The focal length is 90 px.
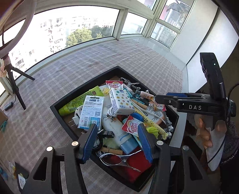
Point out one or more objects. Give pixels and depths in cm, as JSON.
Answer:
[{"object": "black tray", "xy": [83, 91], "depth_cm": 29.3}]

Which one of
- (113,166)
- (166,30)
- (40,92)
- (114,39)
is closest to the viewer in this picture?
(113,166)

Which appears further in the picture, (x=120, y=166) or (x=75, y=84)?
(x=75, y=84)

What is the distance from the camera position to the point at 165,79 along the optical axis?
1.715 ft

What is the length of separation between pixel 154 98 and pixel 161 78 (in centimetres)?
26.9

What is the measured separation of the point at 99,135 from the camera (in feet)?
0.673

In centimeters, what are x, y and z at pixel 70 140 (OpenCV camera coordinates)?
(-14.1, 11.5, 22.5)

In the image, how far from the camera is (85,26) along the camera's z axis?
419 millimetres

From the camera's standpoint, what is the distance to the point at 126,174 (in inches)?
7.22

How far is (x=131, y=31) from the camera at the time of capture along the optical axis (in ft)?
2.812

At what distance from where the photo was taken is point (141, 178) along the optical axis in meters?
0.183

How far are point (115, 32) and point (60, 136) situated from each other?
84.5cm

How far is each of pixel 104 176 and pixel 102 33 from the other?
0.850 metres

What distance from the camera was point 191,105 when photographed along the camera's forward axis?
10.2 centimetres

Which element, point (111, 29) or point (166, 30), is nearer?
point (111, 29)

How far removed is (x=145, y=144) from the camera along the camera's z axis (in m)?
0.084

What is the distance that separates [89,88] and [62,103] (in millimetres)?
111

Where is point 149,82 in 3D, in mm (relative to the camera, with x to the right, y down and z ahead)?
(165, -101, 457)
